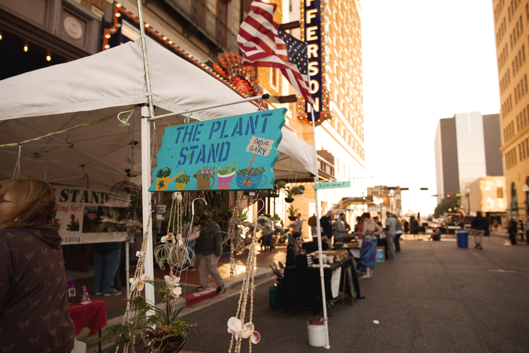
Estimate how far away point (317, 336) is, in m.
4.379
